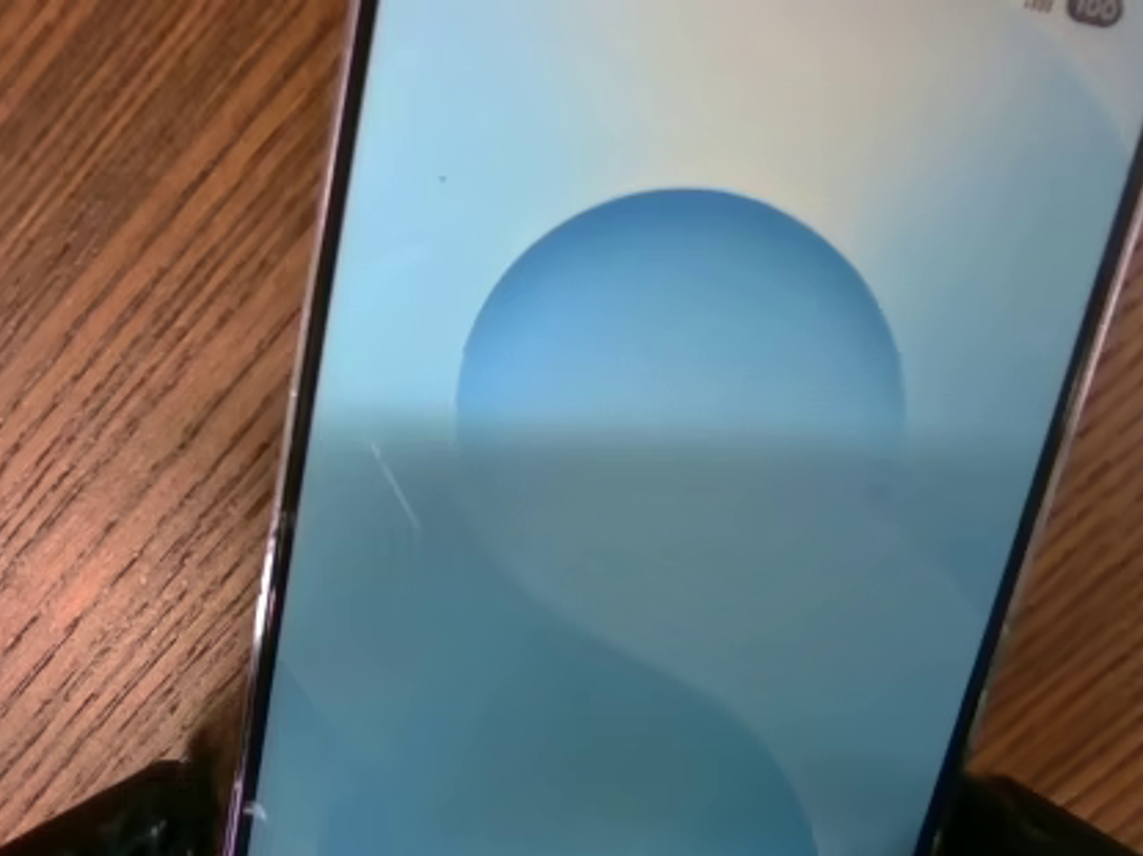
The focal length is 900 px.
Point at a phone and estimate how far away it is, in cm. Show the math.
Location: (731, 229)
Edge pixels: (290, 428), (1027, 546)
Apparent size = √((1027 - 290)² + (546 - 428)²) = 746 px
Actual size ≈ 7.0 cm
Distance from the camera = focal length × actual size / apparent size = 900 × 7.0 / 746 = 8.4 cm
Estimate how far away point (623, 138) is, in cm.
7.7
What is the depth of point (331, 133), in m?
0.083
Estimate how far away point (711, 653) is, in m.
0.085
